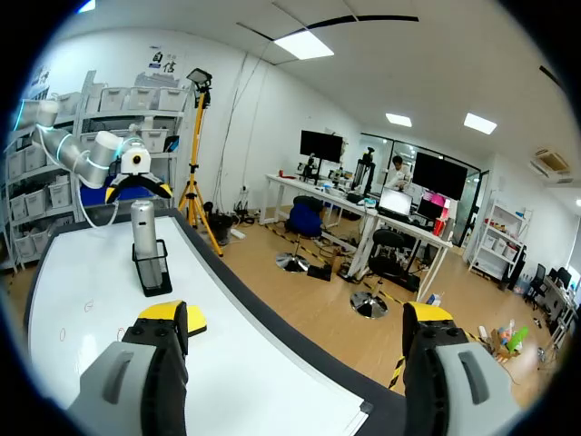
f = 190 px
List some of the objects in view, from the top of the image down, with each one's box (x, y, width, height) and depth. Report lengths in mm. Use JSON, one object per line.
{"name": "white storage bin", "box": [158, 87, 29, 25], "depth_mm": 1268}
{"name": "yellow tripod", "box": [178, 87, 45, 170], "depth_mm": 1682}
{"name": "white storage bin", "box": [141, 129, 26, 24], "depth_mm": 1313}
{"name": "black monitor", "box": [300, 130, 43, 33], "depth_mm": 2356}
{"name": "black monitor", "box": [412, 153, 56, 47], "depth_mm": 1477}
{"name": "black office chair", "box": [276, 195, 47, 77], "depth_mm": 1749}
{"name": "black office chair", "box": [350, 229, 55, 90], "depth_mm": 1540}

